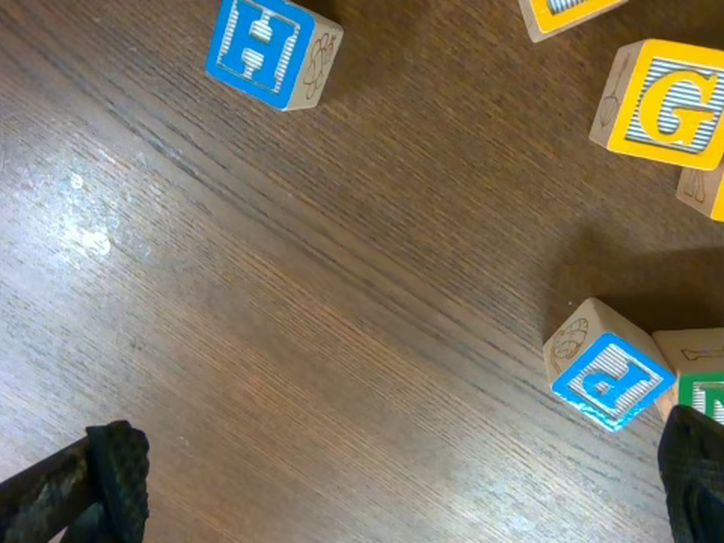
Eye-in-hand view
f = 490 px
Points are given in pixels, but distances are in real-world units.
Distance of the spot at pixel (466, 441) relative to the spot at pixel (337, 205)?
12.2 centimeters

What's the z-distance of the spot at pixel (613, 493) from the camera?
21.2 centimeters

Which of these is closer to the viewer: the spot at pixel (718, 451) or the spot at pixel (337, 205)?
the spot at pixel (718, 451)

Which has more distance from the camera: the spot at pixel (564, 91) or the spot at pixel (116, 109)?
the spot at pixel (116, 109)

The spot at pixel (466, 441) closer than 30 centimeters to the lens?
yes

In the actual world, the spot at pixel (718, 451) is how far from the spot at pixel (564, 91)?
13.0 centimeters

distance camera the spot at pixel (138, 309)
24.3 centimeters

